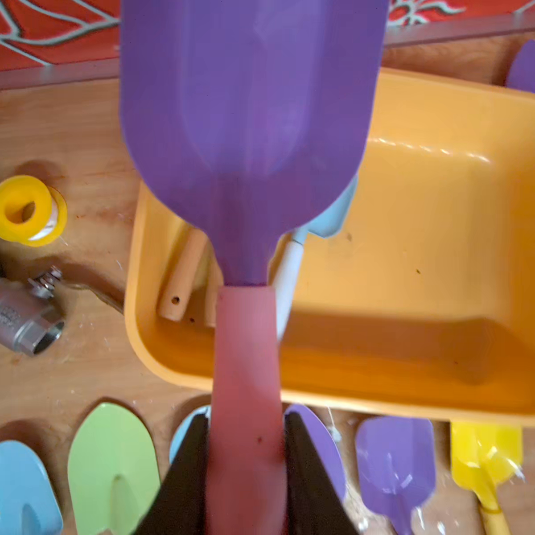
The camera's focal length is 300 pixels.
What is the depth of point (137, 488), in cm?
26.5
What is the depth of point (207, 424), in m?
0.093
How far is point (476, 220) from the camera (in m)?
0.307
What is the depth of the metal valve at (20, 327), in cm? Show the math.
Actual size ~ 5.8 cm
Edge pixels: (12, 281), (25, 354)
Size in pixels = sqrt((25 - 12)**2 + (354 - 281)**2) = 74 px
Depth = focal length * actual size / size in pixels = 300 * 5.8 / 74 = 23.5 cm
